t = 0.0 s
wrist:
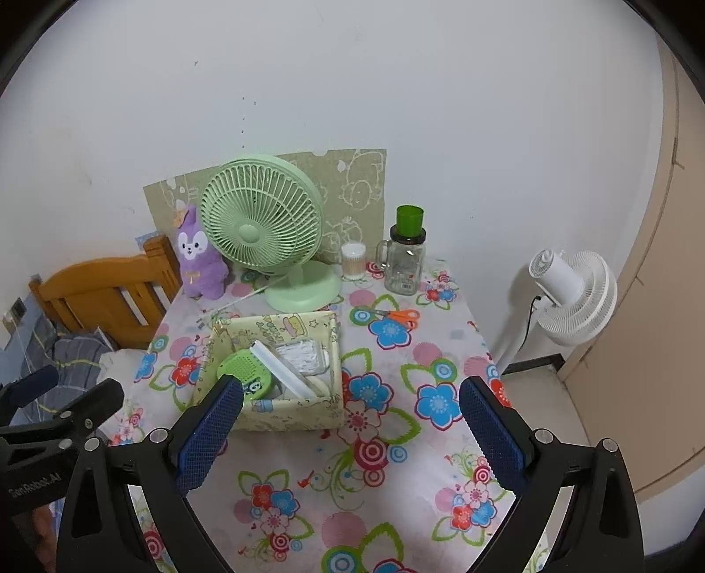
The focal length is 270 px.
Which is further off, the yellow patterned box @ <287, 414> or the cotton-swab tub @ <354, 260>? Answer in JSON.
{"answer": "cotton-swab tub"}
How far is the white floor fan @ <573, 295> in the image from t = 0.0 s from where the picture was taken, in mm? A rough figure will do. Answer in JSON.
{"answer_mm": 546}
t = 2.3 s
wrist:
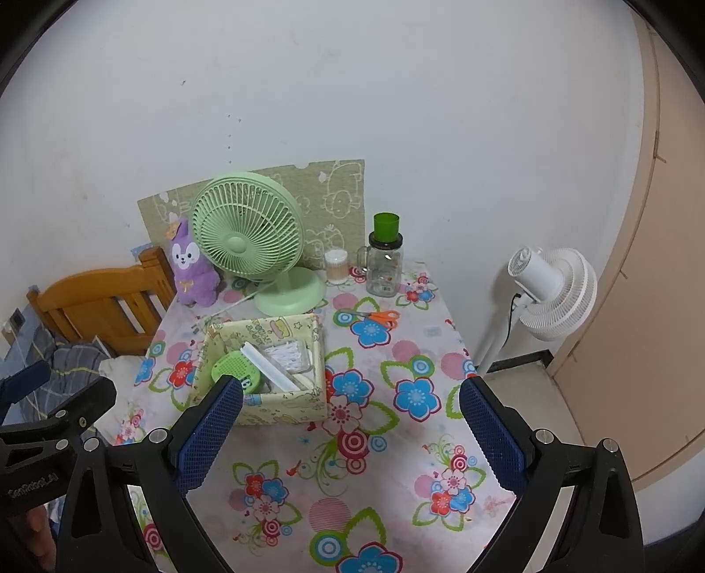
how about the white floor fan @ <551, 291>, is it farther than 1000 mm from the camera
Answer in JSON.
{"answer": false}
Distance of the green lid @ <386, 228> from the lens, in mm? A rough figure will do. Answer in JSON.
{"answer_mm": 517}
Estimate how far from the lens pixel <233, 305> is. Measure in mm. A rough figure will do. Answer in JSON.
{"answer_mm": 624}
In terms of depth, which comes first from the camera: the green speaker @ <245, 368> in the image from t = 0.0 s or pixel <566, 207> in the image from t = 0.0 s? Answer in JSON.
{"answer": "green speaker @ <245, 368> in the image from t = 0.0 s"}
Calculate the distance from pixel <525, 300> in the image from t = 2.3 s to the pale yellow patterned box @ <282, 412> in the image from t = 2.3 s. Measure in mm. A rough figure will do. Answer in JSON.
{"answer_mm": 689}
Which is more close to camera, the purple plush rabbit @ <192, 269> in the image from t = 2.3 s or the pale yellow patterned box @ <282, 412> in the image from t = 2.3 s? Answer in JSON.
{"answer": "pale yellow patterned box"}
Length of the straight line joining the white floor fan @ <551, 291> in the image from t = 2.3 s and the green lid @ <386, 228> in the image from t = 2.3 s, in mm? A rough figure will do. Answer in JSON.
{"answer_mm": 503}
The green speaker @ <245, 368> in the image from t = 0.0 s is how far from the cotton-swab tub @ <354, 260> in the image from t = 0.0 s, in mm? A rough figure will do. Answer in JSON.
{"answer_mm": 334}
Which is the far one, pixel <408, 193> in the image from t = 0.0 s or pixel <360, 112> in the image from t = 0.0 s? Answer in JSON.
{"answer": "pixel <408, 193> in the image from t = 0.0 s"}
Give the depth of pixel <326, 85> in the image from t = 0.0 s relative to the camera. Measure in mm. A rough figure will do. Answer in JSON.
{"answer_mm": 406}
